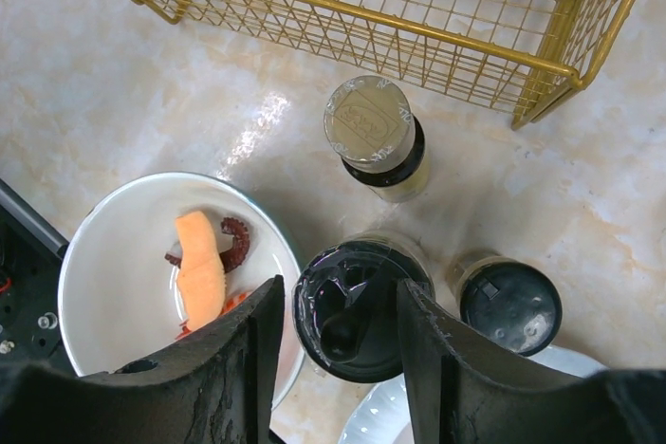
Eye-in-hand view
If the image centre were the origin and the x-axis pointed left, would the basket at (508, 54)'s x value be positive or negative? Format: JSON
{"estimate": "negative"}

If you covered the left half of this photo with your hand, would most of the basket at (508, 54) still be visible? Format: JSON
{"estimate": "yes"}

